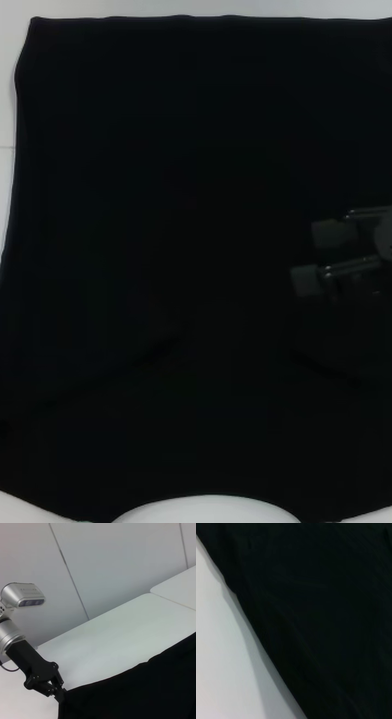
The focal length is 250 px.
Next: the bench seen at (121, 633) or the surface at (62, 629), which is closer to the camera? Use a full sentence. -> Of the surface at (62, 629) and the bench seen at (121, 633), the one nearer the lens is the bench seen at (121, 633).
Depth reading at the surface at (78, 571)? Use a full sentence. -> The surface at (78, 571) appears at a camera distance of 0.783 meters.
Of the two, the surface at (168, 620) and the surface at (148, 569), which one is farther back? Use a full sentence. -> Between the surface at (168, 620) and the surface at (148, 569), the greater distance from the camera belongs to the surface at (148, 569).
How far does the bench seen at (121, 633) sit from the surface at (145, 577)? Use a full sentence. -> The surface at (145, 577) and the bench seen at (121, 633) are 0.291 meters apart.
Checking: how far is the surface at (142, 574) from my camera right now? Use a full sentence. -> The camera sees the surface at (142, 574) at a depth of 0.848 meters.
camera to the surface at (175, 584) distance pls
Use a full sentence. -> Relative to the camera, the surface at (175, 584) sits at a depth of 0.801 meters.
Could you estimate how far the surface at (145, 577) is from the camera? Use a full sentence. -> In this image, the depth of the surface at (145, 577) is roughly 0.855 meters.
